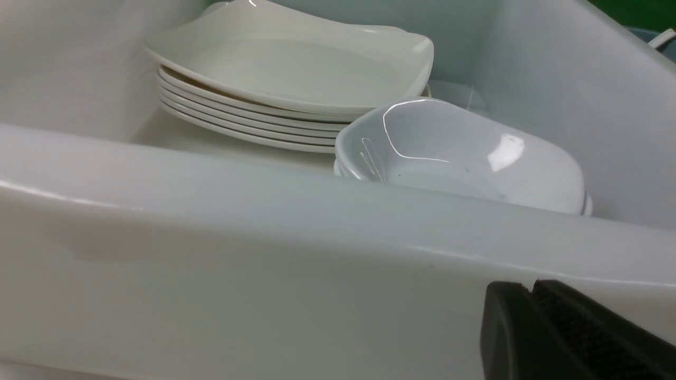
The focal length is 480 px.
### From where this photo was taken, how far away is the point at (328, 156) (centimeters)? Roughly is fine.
40

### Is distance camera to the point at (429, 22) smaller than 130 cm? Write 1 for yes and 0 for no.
1

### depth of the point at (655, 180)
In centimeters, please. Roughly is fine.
26

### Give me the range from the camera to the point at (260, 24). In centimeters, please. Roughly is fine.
53

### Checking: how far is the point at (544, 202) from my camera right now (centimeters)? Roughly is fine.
26

